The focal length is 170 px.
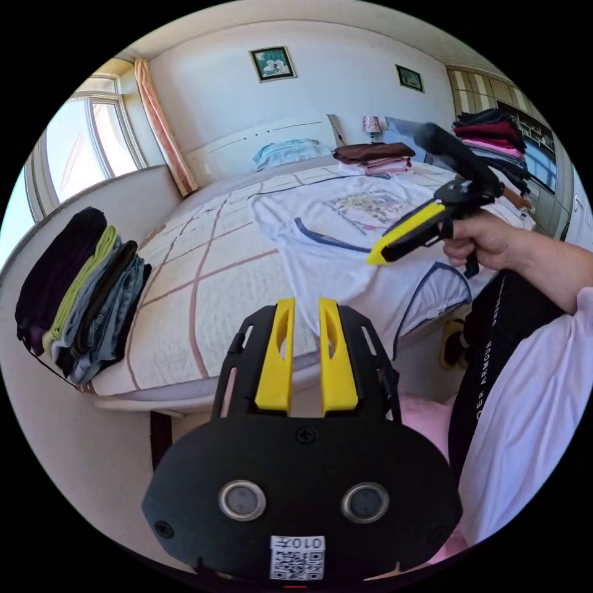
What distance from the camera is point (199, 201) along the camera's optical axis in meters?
0.979

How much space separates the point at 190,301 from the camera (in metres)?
0.271

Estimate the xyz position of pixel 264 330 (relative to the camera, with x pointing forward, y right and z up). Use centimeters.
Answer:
(9.3, -1.9, -1.5)

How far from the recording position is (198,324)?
0.244 m

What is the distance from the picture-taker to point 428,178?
505 millimetres

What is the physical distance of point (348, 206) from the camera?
1.197 feet

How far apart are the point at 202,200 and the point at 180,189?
2.783 feet

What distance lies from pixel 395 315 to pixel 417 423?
26.5 centimetres

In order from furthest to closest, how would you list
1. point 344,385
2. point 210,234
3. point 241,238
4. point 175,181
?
point 175,181, point 210,234, point 241,238, point 344,385

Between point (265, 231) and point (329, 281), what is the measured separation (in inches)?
8.39

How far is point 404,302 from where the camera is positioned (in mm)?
240

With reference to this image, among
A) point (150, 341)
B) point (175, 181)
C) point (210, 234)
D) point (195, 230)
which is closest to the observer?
point (150, 341)

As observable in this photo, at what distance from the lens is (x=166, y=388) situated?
23.8cm

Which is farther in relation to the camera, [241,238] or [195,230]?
[195,230]

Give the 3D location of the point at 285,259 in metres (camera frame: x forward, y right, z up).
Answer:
(0.277, -0.021, 0.072)

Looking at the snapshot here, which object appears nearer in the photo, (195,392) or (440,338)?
(195,392)

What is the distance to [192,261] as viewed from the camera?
14.61 inches

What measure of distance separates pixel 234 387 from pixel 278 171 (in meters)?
1.394

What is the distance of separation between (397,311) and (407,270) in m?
0.066

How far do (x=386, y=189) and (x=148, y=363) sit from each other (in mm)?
708

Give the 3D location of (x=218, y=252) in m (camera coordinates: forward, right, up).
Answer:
(0.358, -0.180, 0.114)

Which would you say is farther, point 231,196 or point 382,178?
point 231,196

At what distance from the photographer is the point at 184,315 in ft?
0.842
